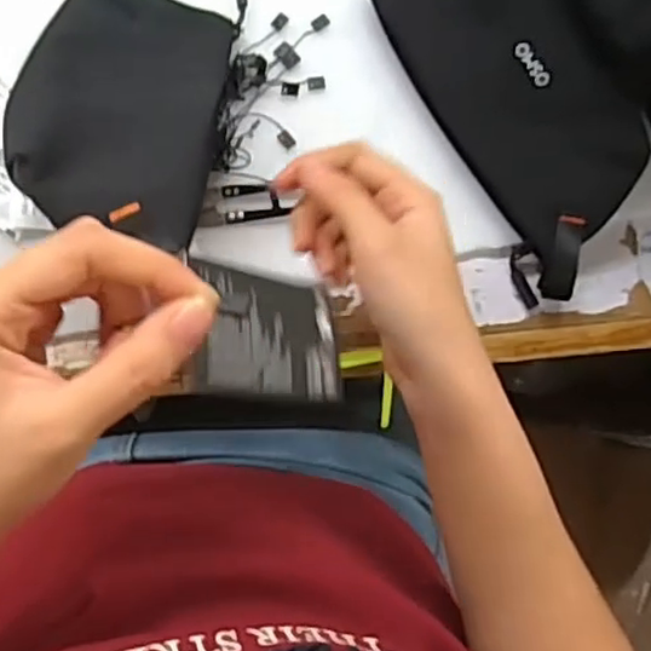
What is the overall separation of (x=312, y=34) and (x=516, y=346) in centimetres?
22.3

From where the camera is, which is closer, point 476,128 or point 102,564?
point 102,564

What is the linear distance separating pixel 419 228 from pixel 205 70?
0.139 metres

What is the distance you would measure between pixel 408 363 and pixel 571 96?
0.624 ft

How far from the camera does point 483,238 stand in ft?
1.555

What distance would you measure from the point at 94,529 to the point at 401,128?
0.281 m

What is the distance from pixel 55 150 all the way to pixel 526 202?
268mm

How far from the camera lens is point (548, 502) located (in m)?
0.372

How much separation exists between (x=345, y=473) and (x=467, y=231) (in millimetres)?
161

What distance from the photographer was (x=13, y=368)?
231mm

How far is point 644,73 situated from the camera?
1.350 feet

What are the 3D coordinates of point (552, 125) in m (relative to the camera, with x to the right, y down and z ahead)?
(0.123, -0.112, 0.447)

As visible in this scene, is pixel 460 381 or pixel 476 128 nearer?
pixel 460 381

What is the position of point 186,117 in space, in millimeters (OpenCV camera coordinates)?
(-67, -100, 368)

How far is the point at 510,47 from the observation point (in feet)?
1.467

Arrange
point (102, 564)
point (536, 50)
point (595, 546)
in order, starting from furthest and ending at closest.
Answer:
point (595, 546) → point (536, 50) → point (102, 564)

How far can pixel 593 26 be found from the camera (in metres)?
0.426

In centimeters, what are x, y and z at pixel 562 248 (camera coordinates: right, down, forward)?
(13.2, -4.5, 46.1)

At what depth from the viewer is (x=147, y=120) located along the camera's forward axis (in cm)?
35.8

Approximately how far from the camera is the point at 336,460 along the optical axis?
487 mm

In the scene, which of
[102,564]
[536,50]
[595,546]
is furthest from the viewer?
[595,546]

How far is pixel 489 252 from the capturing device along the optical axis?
18.82 inches

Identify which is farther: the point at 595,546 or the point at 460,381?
the point at 595,546
